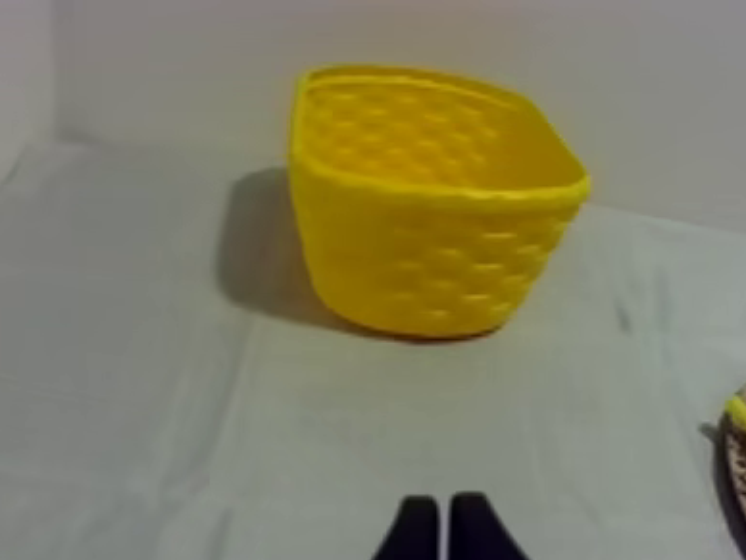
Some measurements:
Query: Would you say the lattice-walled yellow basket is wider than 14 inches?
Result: Nope
